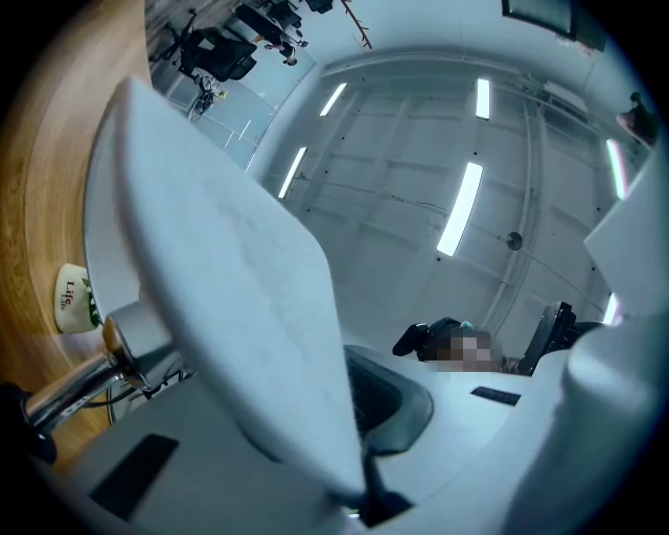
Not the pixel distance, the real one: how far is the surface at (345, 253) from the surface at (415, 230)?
Around 1.31 m.
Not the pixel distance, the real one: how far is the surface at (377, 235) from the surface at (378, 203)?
Around 0.62 m.
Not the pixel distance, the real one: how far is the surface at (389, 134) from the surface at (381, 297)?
Around 3.35 m.
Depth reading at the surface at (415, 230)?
Around 2.33 m.
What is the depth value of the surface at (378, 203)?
Around 2.70 m.
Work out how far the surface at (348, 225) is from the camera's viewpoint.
Around 2.99 m.
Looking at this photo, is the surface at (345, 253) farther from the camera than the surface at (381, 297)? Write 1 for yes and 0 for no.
1
